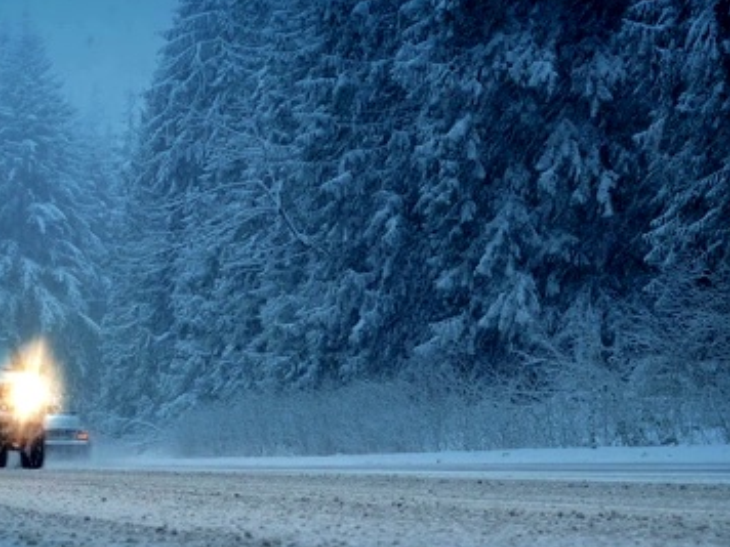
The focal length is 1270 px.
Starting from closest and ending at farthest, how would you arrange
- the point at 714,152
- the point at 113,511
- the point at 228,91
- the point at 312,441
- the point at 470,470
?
the point at 113,511 < the point at 470,470 < the point at 714,152 < the point at 312,441 < the point at 228,91

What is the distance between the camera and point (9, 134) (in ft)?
196

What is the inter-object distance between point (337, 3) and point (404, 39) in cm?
350

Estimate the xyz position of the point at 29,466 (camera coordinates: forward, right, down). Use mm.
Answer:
(21014, -5638, 3253)

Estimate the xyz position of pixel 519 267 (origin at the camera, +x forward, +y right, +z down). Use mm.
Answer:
(27257, 3259, -133)

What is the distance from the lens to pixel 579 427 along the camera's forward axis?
809 inches

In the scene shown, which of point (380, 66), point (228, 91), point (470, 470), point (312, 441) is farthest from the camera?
point (228, 91)

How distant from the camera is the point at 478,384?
2449 centimetres

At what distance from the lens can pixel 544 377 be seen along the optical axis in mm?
25074

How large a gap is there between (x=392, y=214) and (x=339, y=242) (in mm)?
2792

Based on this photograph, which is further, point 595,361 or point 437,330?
point 437,330

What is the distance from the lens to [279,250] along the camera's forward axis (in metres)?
36.7

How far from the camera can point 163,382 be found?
43.4 metres

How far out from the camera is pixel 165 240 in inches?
1773

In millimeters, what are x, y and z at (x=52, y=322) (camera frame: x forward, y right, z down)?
(58127, -14542, 2301)

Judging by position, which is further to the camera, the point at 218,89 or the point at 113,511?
the point at 218,89

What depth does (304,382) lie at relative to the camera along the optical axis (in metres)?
32.7

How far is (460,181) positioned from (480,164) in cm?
66

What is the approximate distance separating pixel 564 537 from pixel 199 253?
33890 mm

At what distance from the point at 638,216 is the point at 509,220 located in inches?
107

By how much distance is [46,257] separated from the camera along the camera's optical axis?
198ft

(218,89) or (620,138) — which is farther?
(218,89)

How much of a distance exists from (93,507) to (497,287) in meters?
17.8
